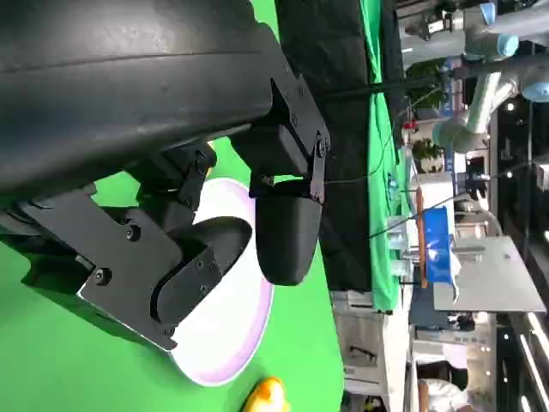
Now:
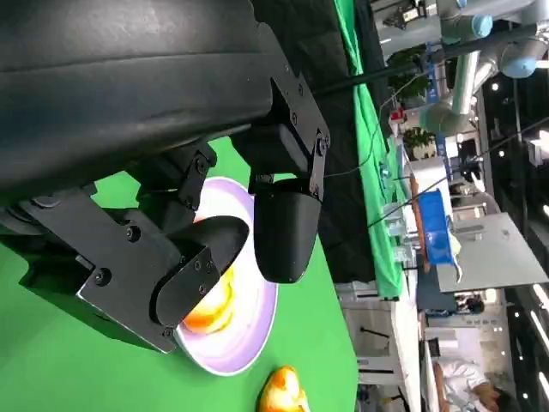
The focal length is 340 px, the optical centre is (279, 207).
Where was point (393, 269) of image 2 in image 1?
[390, 282]
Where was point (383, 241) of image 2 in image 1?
[382, 254]
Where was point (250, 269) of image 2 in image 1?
[248, 275]
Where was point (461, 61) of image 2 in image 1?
[482, 80]
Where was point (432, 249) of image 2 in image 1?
[432, 267]
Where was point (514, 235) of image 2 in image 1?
[514, 260]
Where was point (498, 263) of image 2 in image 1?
[496, 286]
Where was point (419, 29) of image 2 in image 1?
[443, 42]
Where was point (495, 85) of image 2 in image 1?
[511, 105]
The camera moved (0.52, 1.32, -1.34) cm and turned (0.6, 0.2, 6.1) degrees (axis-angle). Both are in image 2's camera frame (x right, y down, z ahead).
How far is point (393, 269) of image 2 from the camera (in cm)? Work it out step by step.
Match in image 1: (390, 282)
Lens distortion: small
Corrected for the turn = (390, 282) rotated by (-0.6, -0.2, -6.1) degrees = (396, 273)
Disparity in y = 273 - 269 = 4 px, too small to triangulate
Estimated depth ≈ 102.5 cm
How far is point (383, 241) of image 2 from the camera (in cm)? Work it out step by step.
Match in image 1: (382, 254)
Lens distortion: small
Corrected for the turn = (382, 254) rotated by (-0.6, -0.2, -6.1) degrees = (385, 246)
Disparity in y = 246 - 241 = 5 px, too small to triangulate
Estimated depth ≈ 100.4 cm
